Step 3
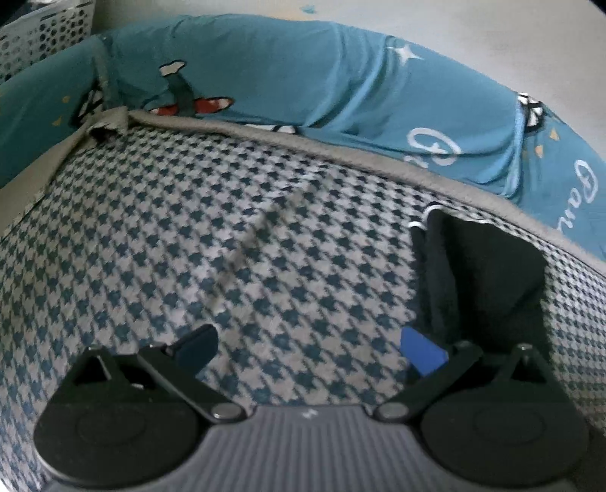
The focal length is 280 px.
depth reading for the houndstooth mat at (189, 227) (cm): 25.0
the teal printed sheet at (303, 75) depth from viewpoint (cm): 32.0
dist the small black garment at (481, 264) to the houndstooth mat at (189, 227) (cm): 28.0
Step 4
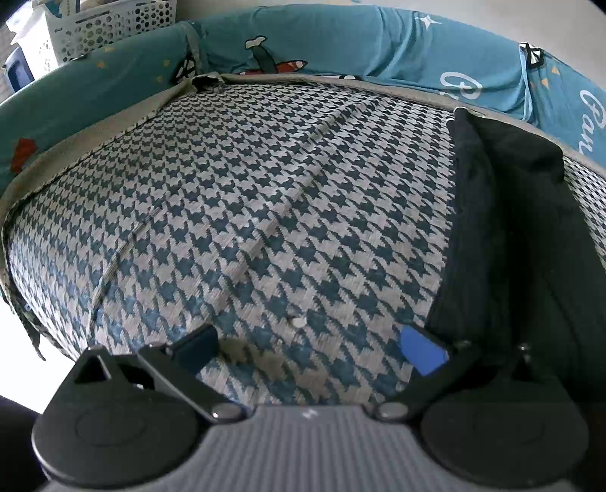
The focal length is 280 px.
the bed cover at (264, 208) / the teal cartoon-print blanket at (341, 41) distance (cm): 42.2
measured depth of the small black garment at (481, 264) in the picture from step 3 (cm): 23.3
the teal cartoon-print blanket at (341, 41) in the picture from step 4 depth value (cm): 40.6
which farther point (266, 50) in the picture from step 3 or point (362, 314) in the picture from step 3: point (266, 50) in the picture from step 3
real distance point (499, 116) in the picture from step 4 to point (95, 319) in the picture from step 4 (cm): 60.0
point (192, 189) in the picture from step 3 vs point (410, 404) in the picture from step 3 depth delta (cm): 21.4
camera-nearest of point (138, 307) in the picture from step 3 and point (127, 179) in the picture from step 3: point (138, 307) in the picture from step 3
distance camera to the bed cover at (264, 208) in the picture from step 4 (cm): 21.8
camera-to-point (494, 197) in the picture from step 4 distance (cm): 17.2
